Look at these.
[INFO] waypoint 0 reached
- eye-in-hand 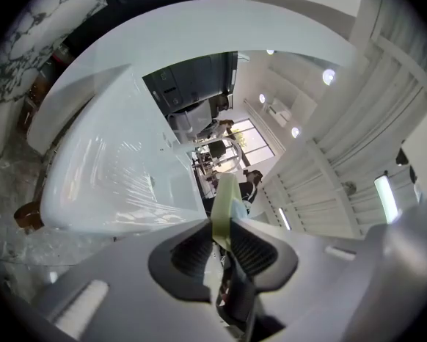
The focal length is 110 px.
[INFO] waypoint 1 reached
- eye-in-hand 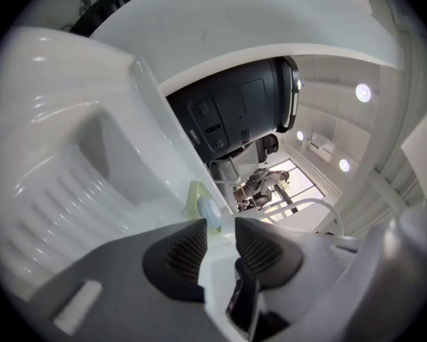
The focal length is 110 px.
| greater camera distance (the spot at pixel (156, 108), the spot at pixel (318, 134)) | The spot at pixel (318, 134). |
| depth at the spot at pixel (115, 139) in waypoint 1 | 10 centimetres. |
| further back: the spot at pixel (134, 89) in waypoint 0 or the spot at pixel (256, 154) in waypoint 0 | The spot at pixel (256, 154) in waypoint 0. |
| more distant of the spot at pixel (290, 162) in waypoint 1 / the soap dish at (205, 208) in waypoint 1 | The spot at pixel (290, 162) in waypoint 1. |
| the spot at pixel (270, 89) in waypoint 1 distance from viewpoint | 42 centimetres. |
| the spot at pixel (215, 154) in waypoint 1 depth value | 68 centimetres. |
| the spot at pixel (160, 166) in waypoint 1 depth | 15 centimetres. |
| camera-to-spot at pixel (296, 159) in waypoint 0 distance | 229 centimetres. |
